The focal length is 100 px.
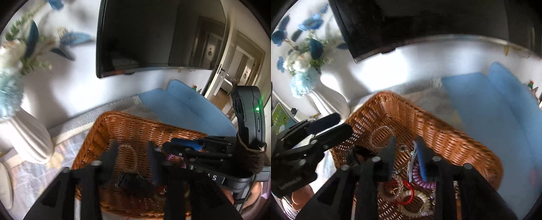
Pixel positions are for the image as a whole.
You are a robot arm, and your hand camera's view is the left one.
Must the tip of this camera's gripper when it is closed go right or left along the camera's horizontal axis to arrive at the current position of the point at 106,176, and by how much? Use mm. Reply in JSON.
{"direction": "left", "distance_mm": 20}

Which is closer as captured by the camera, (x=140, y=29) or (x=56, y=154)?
(x=140, y=29)

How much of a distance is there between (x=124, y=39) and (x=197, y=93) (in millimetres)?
361

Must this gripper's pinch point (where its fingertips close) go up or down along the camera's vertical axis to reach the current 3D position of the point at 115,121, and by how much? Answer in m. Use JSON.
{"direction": "up", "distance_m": 0.022}

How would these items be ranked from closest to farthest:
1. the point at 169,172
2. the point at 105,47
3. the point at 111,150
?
the point at 169,172 → the point at 111,150 → the point at 105,47

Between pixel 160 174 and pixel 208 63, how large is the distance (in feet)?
2.133

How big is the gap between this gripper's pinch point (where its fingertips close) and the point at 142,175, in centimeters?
10.3

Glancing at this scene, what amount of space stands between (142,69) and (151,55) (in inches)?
1.39

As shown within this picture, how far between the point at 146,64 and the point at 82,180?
206 mm

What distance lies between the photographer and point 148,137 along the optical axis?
0.240 meters

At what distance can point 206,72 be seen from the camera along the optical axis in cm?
92.5

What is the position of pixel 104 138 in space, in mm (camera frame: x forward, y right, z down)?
(219, -62, 51)

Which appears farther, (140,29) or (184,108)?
(184,108)

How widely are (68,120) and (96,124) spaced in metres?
0.119

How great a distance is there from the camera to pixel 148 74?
1.223 ft

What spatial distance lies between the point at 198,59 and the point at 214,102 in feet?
8.979

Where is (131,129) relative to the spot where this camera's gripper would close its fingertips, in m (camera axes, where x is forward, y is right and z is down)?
(0.109, -0.004, -0.002)

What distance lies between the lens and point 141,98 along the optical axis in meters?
0.397

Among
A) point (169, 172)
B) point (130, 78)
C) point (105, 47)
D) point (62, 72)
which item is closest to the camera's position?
point (169, 172)

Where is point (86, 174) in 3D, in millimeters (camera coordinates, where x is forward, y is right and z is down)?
(63, -34, 44)

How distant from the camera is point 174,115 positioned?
357 millimetres

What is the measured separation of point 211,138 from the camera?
0.146 metres

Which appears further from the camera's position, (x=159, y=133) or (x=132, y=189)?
(x=159, y=133)

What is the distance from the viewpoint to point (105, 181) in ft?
0.209

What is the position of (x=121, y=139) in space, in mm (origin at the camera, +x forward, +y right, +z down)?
(243, -27, 58)

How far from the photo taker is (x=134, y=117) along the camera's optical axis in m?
0.229

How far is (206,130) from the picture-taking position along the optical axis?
0.331m
